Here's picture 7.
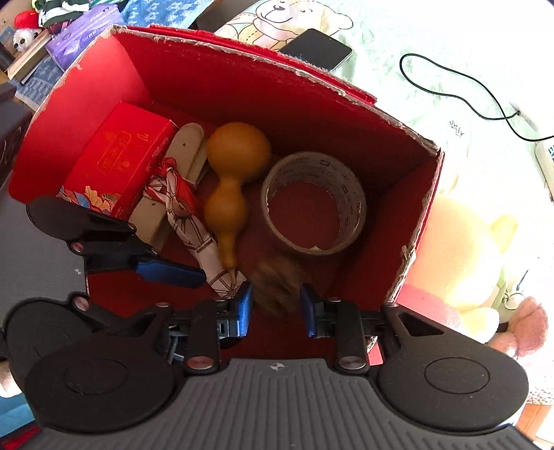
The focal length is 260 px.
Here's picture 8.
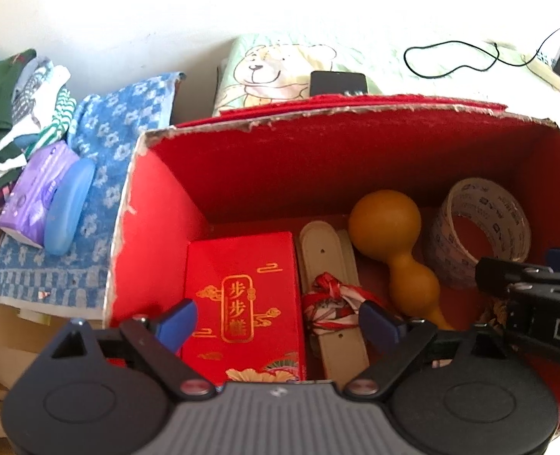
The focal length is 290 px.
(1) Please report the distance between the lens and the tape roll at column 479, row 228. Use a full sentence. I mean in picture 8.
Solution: Relative to the camera, the tape roll at column 479, row 228 sits at a depth of 9.0 inches.
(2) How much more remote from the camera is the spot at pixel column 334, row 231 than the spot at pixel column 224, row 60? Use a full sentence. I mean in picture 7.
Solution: Relative to the spot at pixel column 224, row 60, the spot at pixel column 334, row 231 is further back by 3.8 inches.
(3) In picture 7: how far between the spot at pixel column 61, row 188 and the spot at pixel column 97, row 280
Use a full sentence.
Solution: The spot at pixel column 97, row 280 lies at a distance from the spot at pixel column 61, row 188 of about 4.2 inches.
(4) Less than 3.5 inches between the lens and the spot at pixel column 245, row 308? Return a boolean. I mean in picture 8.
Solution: false
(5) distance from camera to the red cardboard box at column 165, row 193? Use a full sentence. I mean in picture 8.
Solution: Relative to the camera, the red cardboard box at column 165, row 193 sits at a depth of 7.0 inches.
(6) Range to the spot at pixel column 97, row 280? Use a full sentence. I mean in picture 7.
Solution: Along the camera's viewing axis, the spot at pixel column 97, row 280 is 8.8 inches out.
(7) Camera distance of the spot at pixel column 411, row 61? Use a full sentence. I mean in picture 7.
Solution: In camera coordinates, the spot at pixel column 411, row 61 has a depth of 12.2 inches.
